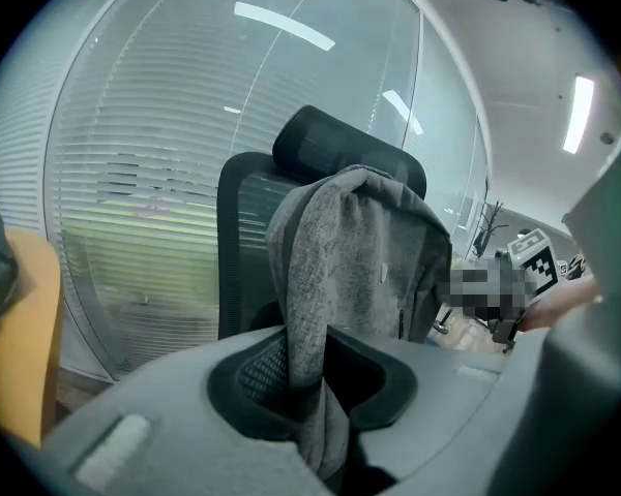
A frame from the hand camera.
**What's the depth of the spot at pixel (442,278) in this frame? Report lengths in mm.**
~197 mm

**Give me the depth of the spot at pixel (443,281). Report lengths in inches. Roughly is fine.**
~8 in

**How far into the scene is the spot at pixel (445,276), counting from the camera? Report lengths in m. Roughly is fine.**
~0.19 m

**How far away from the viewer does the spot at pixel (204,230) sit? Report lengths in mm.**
~336 mm

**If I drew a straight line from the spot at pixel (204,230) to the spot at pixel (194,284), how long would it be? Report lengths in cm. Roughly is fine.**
~16 cm

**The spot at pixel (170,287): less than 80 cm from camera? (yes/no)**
Yes

